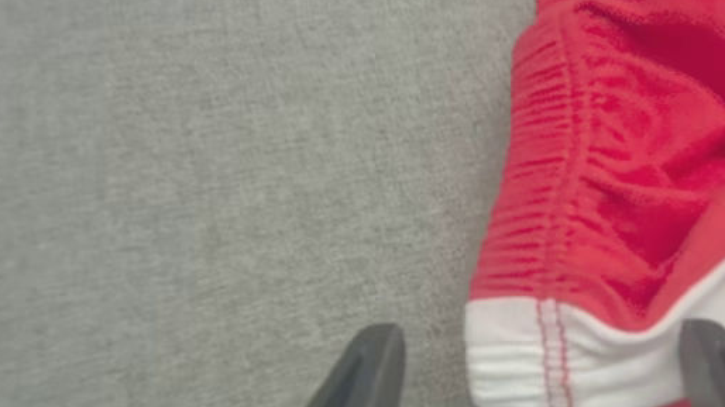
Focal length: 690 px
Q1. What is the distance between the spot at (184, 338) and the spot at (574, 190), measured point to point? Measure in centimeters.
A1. approx 8 cm

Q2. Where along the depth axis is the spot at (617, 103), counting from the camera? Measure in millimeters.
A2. Somewhere near 119 mm.

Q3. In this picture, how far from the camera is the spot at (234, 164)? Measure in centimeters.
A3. I'd estimate 16 cm.

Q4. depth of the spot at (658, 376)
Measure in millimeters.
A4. About 97 mm from the camera.

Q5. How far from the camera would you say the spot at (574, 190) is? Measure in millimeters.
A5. The camera is 109 mm from the spot at (574, 190).

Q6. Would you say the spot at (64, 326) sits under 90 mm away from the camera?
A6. No

